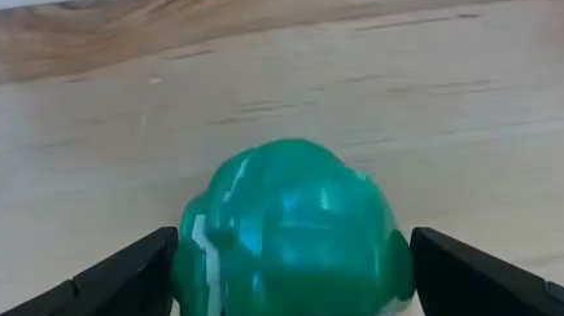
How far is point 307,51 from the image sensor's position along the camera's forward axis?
9.4 cm

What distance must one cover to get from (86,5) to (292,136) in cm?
5.2

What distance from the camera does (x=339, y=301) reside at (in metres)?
0.083

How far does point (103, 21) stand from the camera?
0.085 metres

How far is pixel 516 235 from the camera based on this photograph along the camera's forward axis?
0.128 m

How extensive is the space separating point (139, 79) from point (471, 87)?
7.7 cm

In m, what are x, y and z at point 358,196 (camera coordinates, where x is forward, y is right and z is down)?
(0.088, 0.016, 0.008)

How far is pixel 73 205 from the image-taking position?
0.340ft

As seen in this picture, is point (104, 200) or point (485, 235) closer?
point (104, 200)

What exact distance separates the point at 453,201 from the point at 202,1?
0.275ft

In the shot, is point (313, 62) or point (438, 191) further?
point (438, 191)

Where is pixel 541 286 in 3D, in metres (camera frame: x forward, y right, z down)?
(0.074, 0.045, 0.023)

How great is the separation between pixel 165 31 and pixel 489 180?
3.62 inches

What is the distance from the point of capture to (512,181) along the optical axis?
0.387 ft

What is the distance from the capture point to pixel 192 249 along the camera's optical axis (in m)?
0.088

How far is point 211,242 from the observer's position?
86mm

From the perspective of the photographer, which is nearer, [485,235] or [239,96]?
[239,96]

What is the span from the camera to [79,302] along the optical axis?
0.063 meters

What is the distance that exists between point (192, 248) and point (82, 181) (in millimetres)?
35

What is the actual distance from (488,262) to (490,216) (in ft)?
0.139

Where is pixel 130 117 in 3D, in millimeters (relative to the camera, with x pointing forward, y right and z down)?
(95, -35, -9)
